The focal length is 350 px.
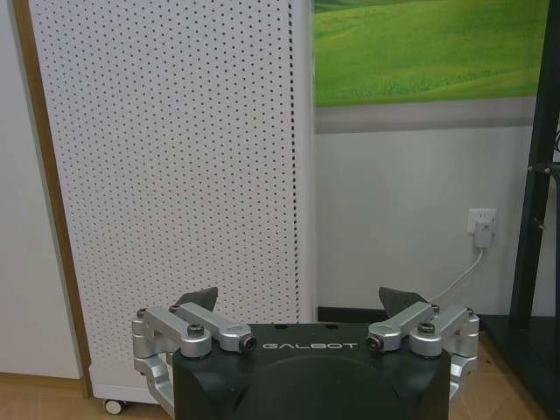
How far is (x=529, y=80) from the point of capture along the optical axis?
1.009 m

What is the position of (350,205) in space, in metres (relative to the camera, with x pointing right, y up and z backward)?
(0.237, 0.037, -1.188)

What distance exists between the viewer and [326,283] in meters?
1.270

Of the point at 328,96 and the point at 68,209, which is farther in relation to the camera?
the point at 328,96

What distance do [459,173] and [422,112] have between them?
0.231 m

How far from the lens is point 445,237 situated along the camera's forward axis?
3.792ft

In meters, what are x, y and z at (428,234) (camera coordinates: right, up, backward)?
(0.497, -0.064, -1.164)

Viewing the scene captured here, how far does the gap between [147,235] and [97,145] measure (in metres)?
0.215

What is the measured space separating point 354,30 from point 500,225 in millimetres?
781

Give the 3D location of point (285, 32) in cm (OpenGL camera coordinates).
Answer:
(0.7, 32.8, -61.2)

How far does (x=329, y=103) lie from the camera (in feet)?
3.679

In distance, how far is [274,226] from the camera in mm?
694

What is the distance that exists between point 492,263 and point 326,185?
611 mm

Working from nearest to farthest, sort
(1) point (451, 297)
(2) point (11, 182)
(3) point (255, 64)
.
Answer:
(3) point (255, 64) < (2) point (11, 182) < (1) point (451, 297)

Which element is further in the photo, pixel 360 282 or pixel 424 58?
pixel 360 282

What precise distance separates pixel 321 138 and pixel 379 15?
404 millimetres

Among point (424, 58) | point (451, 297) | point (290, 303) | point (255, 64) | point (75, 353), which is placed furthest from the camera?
point (451, 297)

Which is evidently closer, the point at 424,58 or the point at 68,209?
the point at 68,209

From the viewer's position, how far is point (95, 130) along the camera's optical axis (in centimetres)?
71.2

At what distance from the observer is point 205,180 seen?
2.286 feet

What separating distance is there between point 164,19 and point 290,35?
9.41 inches

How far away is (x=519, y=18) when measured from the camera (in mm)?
979

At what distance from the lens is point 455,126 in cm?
107.2
